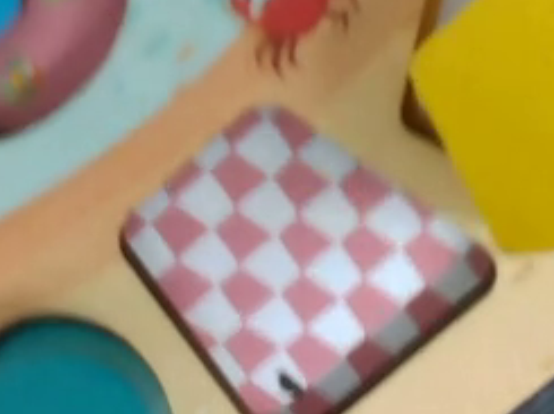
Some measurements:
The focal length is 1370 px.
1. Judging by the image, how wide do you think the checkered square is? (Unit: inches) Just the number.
1.1
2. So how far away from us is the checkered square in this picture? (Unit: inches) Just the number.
5.8
